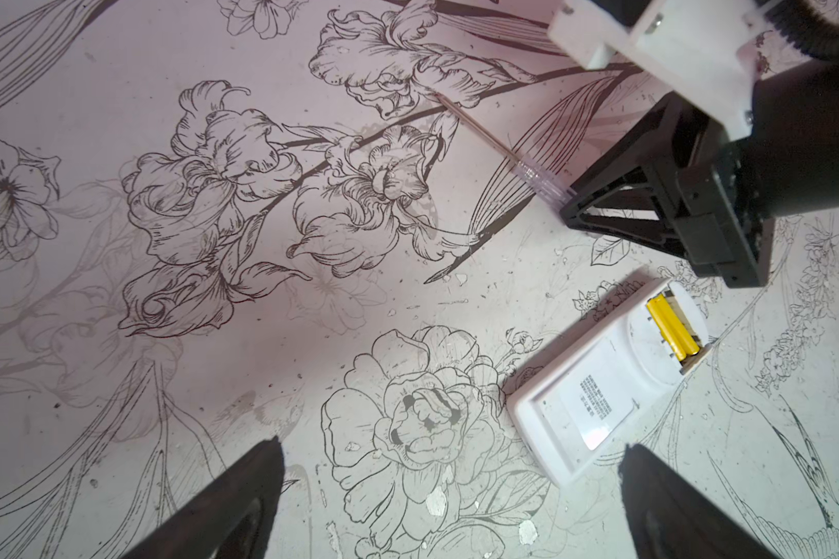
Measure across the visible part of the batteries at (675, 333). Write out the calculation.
Physical span ≈ 4.4 cm
Edge pixels: (651, 298), (690, 355)
Span in the image = √((690 − 651)² + (355 − 298)²) = 69 px
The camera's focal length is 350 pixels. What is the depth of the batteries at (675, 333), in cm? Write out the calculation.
Distance from the camera = focal length × physical span ÷ span in the image = 350 × 4.4 ÷ 69 = 22.3 cm
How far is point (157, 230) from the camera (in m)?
0.189
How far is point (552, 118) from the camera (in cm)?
25.9
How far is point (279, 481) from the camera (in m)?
0.095
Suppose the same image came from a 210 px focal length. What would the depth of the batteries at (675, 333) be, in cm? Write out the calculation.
Distance from the camera = focal length × physical span ÷ span in the image = 210 × 4.4 ÷ 69 = 13.4 cm
